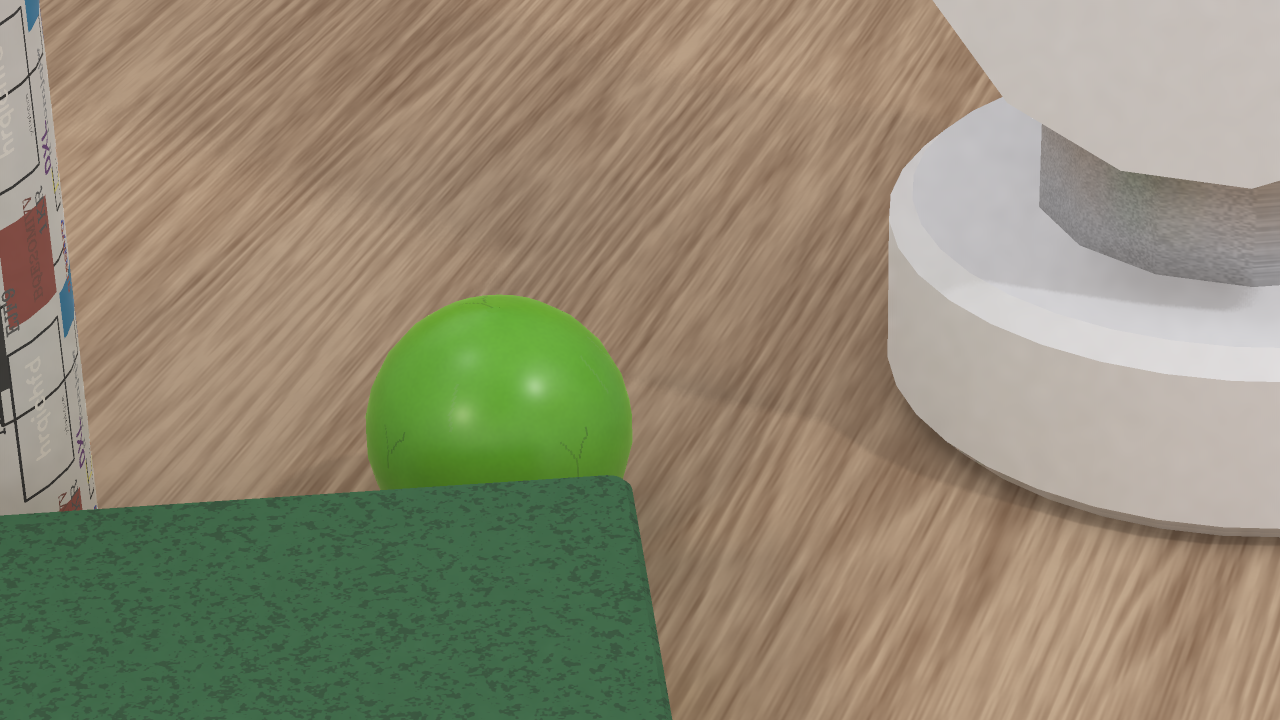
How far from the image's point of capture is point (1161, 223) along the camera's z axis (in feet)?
1.853

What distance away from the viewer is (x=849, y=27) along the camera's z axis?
75.6 cm

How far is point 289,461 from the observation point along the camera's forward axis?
59.2 cm

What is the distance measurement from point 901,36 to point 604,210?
4.17 inches

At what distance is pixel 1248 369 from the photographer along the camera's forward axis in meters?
0.545

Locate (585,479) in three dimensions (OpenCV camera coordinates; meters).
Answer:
(-0.008, 0.018, 0.516)

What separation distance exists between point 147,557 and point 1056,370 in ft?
0.503

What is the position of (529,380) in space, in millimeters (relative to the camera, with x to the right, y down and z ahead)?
(-17, 3, 537)

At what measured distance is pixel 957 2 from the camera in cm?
54.3

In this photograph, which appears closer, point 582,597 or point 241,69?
point 582,597

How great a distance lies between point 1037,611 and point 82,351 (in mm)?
191

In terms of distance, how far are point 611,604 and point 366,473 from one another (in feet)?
0.370

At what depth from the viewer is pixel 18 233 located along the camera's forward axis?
51.3 cm

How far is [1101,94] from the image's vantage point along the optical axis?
1.775ft

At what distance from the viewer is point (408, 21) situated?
765 millimetres

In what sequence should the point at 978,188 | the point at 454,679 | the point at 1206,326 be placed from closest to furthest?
the point at 454,679 < the point at 1206,326 < the point at 978,188

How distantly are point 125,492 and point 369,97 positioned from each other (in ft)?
0.548

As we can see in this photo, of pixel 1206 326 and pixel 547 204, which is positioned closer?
pixel 1206 326

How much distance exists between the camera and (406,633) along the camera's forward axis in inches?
18.87

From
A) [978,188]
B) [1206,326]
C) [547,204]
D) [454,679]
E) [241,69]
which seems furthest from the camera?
[241,69]

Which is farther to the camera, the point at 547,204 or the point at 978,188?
the point at 547,204

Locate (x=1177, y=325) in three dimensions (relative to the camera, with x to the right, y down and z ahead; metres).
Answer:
(0.086, -0.006, 0.553)
